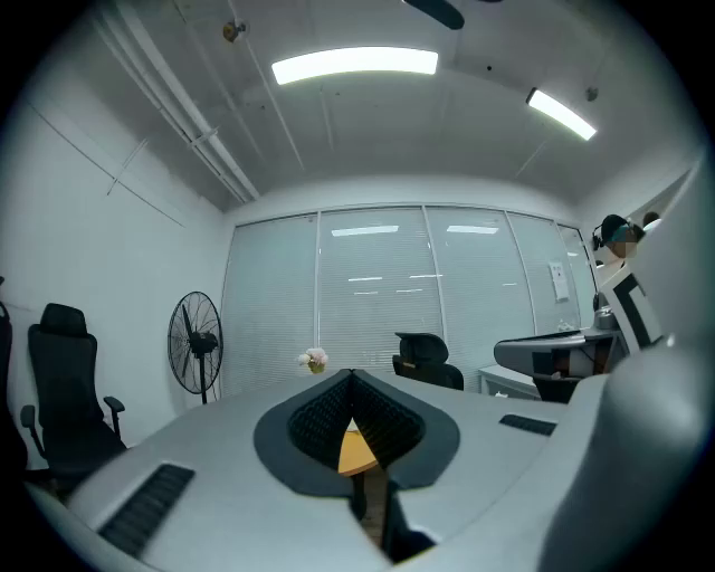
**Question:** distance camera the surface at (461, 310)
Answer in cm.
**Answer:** About 140.0cm

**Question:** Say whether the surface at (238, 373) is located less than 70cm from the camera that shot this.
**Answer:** No

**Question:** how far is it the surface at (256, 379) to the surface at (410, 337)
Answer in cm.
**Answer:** About 148.5cm

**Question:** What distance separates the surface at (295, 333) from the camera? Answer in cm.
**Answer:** About 144.4cm

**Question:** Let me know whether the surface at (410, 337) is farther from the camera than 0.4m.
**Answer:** Yes

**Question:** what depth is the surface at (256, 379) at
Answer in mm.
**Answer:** About 1357mm

